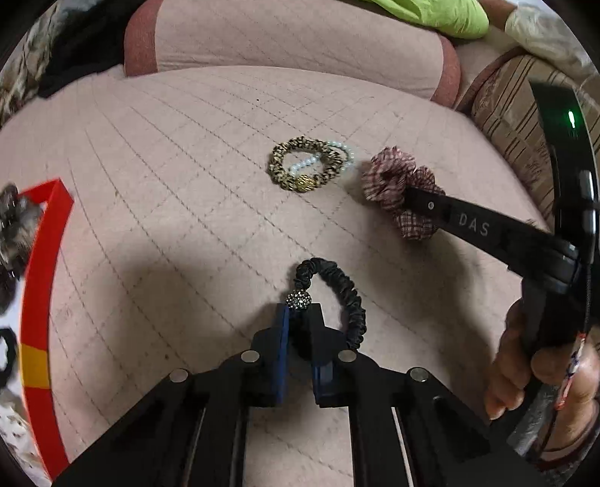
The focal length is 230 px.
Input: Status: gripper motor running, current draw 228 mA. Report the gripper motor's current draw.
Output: 228 mA
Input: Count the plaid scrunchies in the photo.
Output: There is one plaid scrunchie.
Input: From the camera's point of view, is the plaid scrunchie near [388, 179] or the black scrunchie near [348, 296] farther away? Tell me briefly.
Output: The plaid scrunchie.
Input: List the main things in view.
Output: Hair ties, pale beaded loop, black grippers, hand, quilted surface, red-edged container
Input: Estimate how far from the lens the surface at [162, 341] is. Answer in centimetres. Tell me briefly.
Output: 10.2 cm.
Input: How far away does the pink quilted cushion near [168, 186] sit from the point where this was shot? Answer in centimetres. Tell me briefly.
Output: Somewhere near 15.3 cm.
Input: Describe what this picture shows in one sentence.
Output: A black gripper holds a dark hair tie over a pale pink quilted surface, with other hair accessories nearby and a hand holding a second black device on the right.
